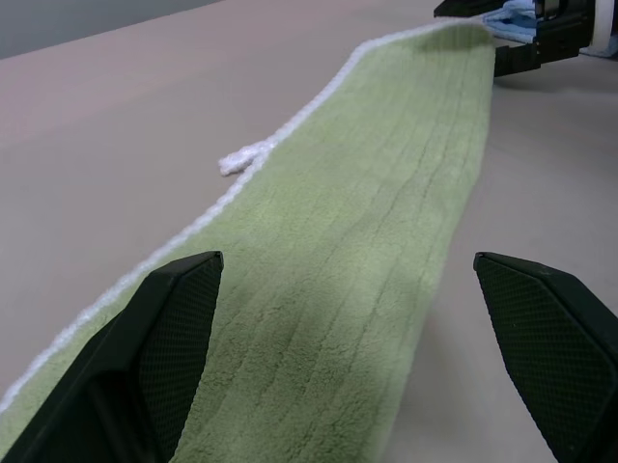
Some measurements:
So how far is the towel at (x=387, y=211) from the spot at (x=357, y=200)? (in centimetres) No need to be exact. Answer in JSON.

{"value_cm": 2}

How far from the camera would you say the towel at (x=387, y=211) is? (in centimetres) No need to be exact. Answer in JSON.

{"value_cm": 21}

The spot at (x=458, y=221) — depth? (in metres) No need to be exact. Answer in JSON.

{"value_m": 0.22}

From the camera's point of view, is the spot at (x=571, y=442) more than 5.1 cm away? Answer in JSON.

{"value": true}

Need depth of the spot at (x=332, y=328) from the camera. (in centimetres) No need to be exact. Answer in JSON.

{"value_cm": 16}

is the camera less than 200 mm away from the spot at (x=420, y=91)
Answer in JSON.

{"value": false}

